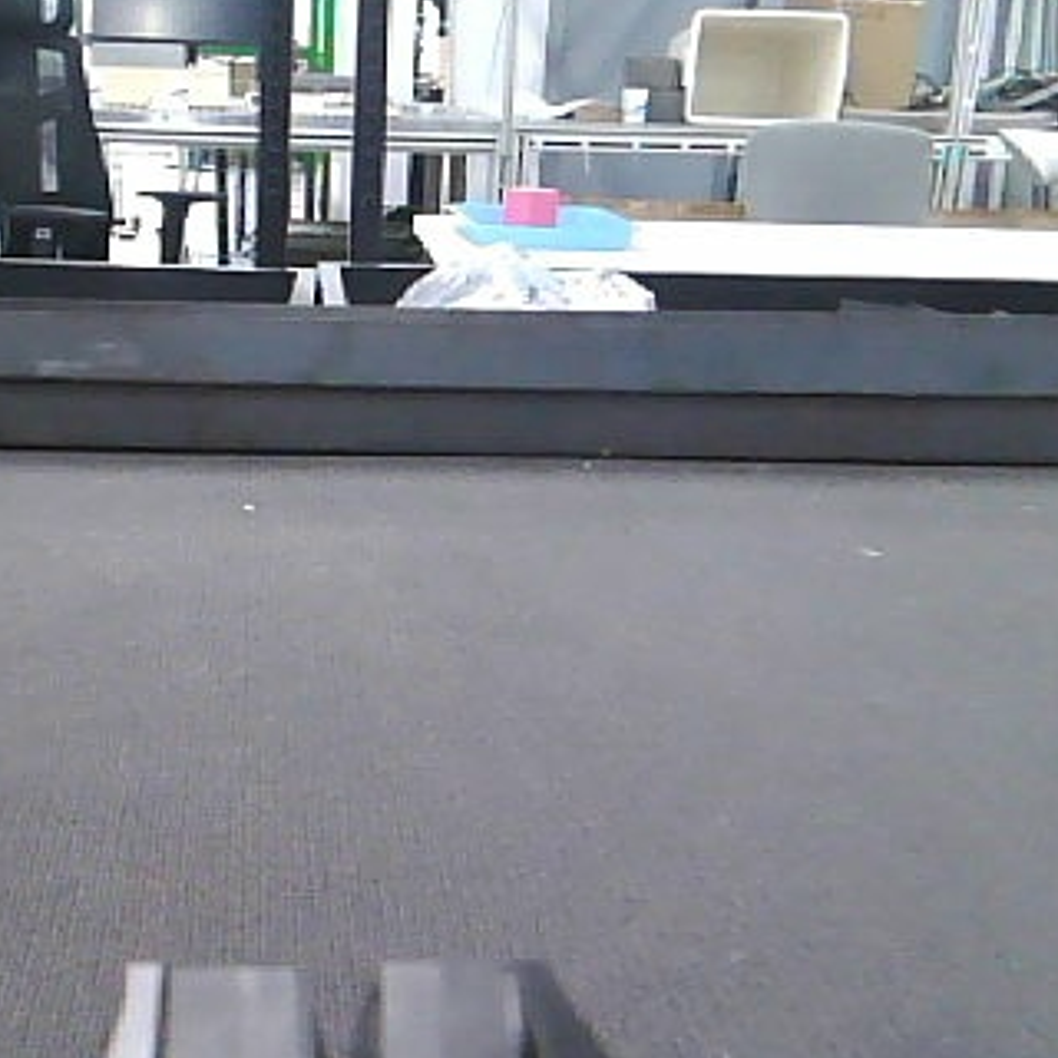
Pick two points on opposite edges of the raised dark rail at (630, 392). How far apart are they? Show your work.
Actual size ≈ 8.1 cm
Edges: (630, 457), (632, 315)
Size in pixels = √((632 - 630)² + (457 - 315)²) = 142 px
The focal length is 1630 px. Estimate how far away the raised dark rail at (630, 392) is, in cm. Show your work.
Depth = focal length · actual size / size in pixels = 1630 · 8.1 / 142 = 93.0 cm
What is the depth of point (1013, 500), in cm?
87.0
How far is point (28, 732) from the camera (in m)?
0.567
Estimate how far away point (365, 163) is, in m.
2.118
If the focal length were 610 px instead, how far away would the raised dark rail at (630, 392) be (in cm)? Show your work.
Depth = focal length · actual size / size in pixels = 610 · 8.1 / 142 = 34.8 cm
